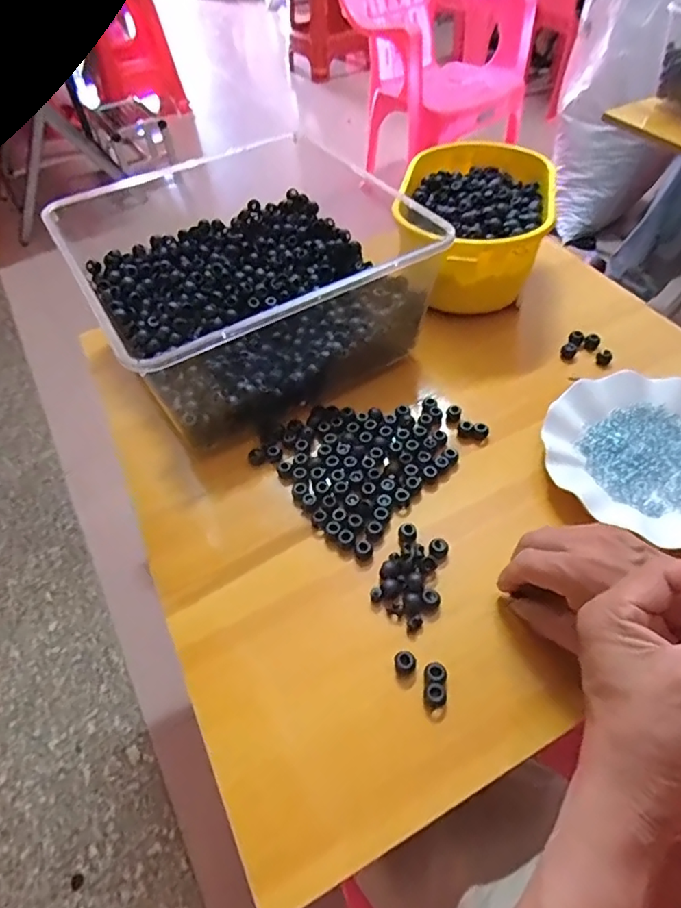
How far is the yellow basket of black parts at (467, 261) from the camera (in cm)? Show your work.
Edges: (473, 141), (473, 314)
Real size ≈ 19.8 cm
Size in the image = 314 - 141 = 173 px
Focal length ≈ 540 px
Depth = focal length · real size / size in the image = 540 · 19.8 / 173 = 61.8 cm
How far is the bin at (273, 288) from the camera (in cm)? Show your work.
Edges: (122, 366), (426, 208)
Real size ≈ 34.7 cm
Size in the image = √((426 - 122)² + (366 - 208)²) = 343 px
Depth = focal length · real size / size in the image = 540 · 34.7 / 343 = 54.6 cm
